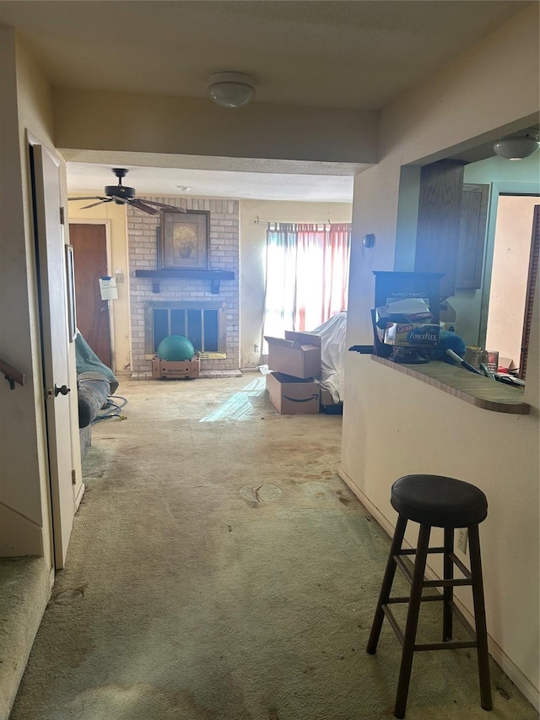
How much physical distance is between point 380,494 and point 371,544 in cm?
32

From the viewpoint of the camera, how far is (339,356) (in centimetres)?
508

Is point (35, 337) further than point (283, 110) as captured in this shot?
No

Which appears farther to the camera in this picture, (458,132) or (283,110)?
(283,110)

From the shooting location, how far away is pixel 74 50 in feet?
6.70

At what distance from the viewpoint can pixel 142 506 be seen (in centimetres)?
299

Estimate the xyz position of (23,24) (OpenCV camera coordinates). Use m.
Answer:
(-0.91, -1.23, 1.81)

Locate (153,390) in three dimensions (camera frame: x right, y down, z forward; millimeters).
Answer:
(-1411, 367, 5961)

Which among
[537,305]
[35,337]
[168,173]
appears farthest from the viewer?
[168,173]

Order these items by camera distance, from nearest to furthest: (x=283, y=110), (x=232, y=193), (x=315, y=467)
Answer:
(x=283, y=110)
(x=315, y=467)
(x=232, y=193)

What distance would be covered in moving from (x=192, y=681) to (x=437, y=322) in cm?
183

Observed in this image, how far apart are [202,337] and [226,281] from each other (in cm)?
87

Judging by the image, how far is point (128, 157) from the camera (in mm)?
2707

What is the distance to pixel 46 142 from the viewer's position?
7.64 feet

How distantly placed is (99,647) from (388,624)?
1.15 metres

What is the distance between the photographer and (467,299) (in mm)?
3201

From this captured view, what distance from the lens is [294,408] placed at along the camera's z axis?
16.5 feet

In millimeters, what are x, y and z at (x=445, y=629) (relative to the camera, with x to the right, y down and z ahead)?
(672, 1032, 1894)

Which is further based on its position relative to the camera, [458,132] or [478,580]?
[458,132]

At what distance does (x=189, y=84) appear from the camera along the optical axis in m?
2.41

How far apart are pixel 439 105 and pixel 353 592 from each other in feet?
7.30

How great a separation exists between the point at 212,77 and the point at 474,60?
3.71 feet

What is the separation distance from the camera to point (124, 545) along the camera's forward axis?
2.57m
